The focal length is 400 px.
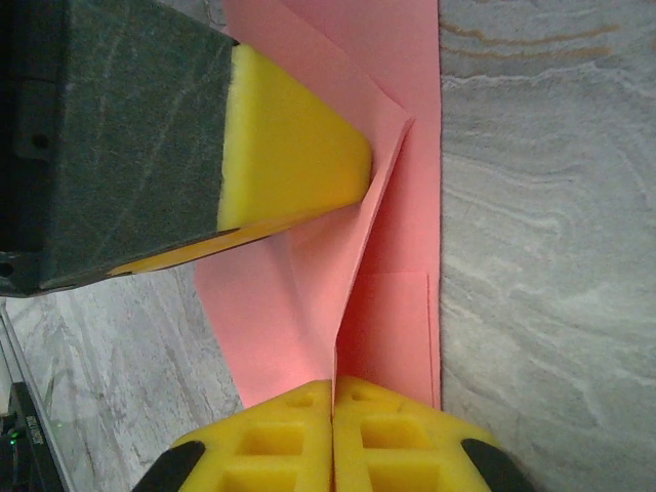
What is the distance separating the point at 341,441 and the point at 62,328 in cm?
32.2

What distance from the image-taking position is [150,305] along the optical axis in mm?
190

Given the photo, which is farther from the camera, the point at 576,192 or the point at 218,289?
the point at 218,289

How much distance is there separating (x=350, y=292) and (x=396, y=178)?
2.9 centimetres

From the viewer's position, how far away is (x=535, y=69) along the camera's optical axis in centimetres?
7.4

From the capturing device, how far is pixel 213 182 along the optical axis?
0.239 feet

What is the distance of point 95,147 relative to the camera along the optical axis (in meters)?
0.070

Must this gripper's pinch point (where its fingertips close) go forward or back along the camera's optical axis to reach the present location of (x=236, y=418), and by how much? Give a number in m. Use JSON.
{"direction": "back", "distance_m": 0.021}

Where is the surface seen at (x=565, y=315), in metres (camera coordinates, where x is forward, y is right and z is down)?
(0.068, 0.040, 0.012)

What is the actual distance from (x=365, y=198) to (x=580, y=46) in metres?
0.050

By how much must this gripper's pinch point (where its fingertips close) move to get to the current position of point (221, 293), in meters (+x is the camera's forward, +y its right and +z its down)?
(0.043, -0.038, -0.019)

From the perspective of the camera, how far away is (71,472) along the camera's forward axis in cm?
26.4

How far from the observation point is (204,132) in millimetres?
73

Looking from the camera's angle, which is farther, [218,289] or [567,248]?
[218,289]

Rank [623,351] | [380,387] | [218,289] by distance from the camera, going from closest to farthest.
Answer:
[623,351] < [380,387] < [218,289]

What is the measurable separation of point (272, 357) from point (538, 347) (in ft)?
0.240

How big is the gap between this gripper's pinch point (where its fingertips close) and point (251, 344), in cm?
4.0

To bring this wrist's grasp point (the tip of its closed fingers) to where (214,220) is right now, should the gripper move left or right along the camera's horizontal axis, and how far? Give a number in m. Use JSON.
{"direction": "left", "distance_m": 0.022}

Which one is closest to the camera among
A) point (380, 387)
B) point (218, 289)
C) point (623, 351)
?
point (623, 351)

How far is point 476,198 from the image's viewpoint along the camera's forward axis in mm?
80

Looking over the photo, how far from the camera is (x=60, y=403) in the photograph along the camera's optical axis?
0.294 metres

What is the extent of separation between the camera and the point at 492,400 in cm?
7.5

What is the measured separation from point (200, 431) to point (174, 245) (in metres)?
0.033

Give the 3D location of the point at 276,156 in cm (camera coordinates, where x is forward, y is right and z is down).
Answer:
(7.7, -1.0, -1.7)

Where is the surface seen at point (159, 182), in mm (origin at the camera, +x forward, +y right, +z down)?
(72, -31, -11)

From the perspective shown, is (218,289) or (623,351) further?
(218,289)

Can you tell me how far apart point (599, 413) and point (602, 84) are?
54mm
